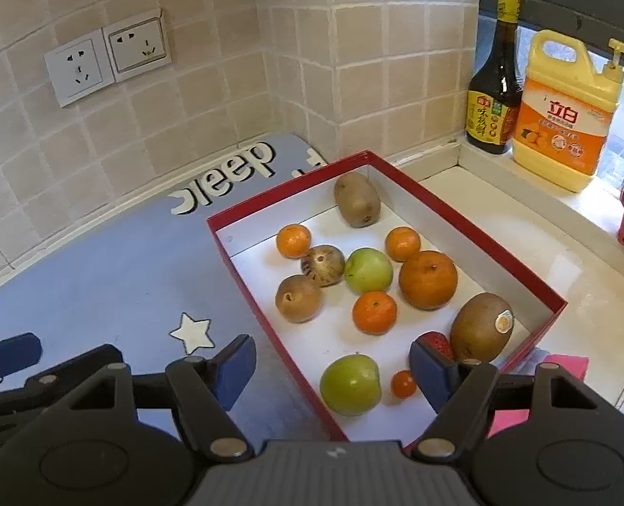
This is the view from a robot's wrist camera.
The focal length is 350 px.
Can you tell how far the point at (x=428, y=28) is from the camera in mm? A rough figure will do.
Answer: 388 millimetres.
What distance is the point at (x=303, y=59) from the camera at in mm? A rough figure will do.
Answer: 413 millimetres.
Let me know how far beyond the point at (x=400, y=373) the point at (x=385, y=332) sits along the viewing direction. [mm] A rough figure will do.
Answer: 49 millimetres.
